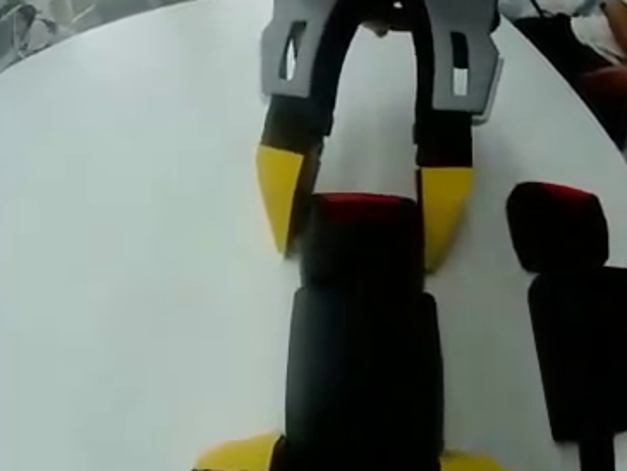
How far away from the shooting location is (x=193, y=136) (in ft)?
0.775

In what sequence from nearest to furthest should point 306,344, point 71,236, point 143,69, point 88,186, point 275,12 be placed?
1. point 306,344
2. point 275,12
3. point 71,236
4. point 88,186
5. point 143,69

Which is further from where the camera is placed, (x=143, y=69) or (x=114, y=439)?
(x=143, y=69)

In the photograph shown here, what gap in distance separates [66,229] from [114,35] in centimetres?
46.0

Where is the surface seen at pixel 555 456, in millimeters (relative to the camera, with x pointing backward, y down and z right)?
(-100, 86, 95)

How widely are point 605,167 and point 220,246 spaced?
0.277m

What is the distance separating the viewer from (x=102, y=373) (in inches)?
5.28

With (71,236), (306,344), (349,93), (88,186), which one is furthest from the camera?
(349,93)

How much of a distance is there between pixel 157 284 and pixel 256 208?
64 millimetres

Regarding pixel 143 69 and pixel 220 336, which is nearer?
pixel 220 336

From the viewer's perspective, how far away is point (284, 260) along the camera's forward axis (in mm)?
167

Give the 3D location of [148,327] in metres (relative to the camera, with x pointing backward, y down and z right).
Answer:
(-0.148, 0.039, -0.075)

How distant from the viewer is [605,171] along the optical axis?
20.8 centimetres

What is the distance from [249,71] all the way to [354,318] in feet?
0.862

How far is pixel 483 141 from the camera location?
222 mm

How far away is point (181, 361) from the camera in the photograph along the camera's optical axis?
0.452 ft

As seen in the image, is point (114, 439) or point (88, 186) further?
point (88, 186)

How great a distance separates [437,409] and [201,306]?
10.6 centimetres

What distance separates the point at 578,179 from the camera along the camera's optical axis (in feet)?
0.658

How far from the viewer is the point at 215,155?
220 mm

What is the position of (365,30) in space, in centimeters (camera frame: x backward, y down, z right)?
(-36.0, -23.3, 5.1)

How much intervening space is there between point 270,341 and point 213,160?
0.410 ft

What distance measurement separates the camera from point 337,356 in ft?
0.350
